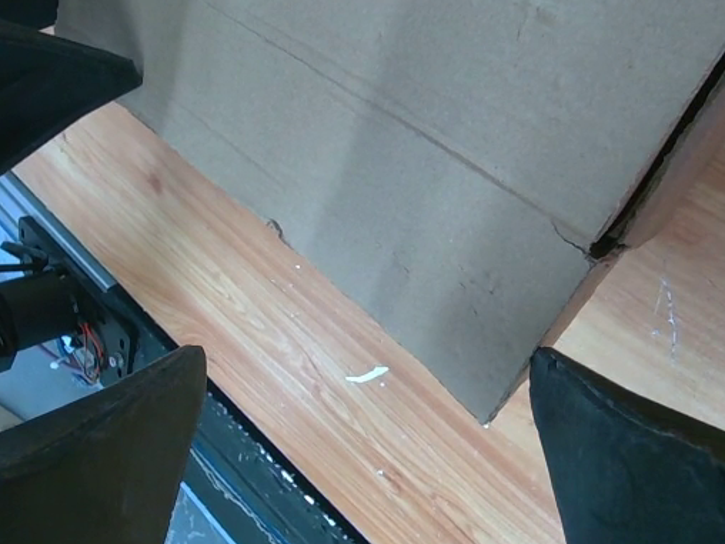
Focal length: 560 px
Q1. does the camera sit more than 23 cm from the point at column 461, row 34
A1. No.

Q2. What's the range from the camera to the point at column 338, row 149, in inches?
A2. About 6.5 in.

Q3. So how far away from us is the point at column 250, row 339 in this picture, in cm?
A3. About 37.0 cm.

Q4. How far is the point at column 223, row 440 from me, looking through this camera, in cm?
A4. About 42.8 cm.

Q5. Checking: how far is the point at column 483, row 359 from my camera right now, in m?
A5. About 0.147 m.

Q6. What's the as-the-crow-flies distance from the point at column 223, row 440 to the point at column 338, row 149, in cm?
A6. About 32.8 cm.

